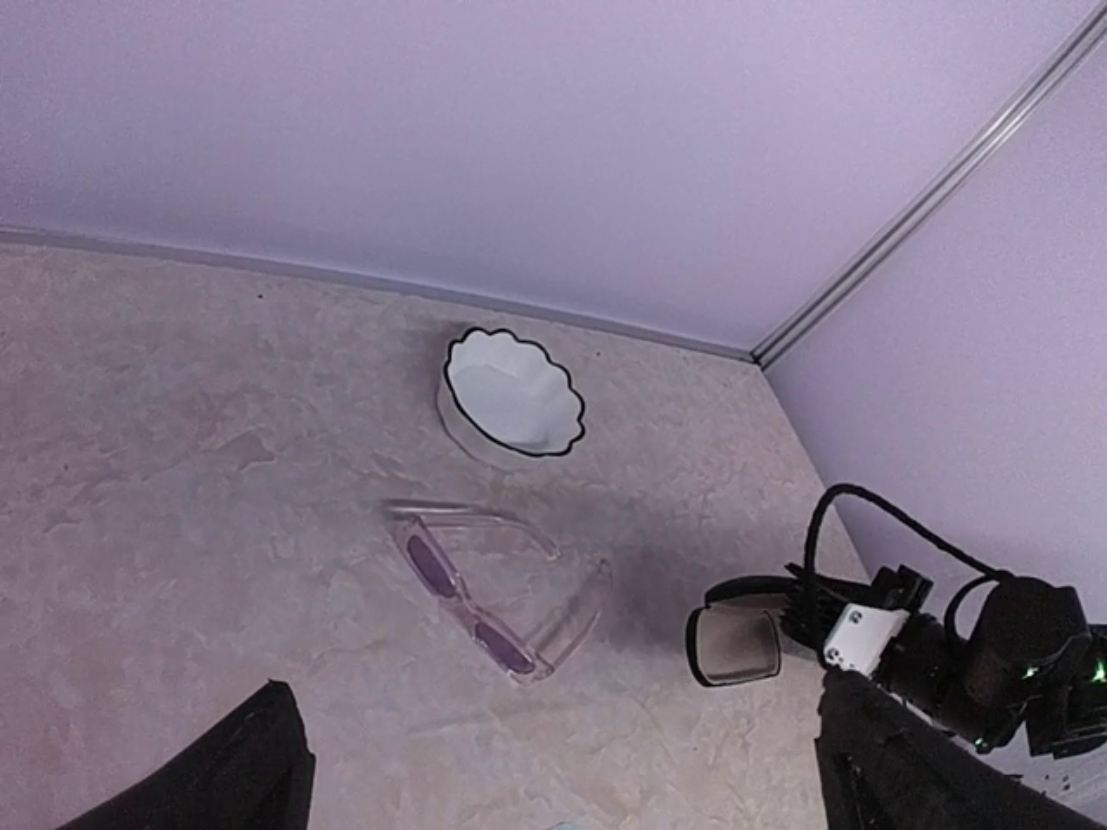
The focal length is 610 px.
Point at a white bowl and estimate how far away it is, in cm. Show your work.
Location: (509, 405)
Edge pixels: (450, 344), (561, 456)
Span in the image = √((561 − 450)² + (456 − 344)²) = 158 px
True span ≈ 13.9 cm
Depth = focal length × true span / span in the image = 610 × 13.9 / 158 = 53.7 cm
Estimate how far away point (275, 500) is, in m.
0.394
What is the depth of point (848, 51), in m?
0.526
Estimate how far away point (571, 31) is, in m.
0.446
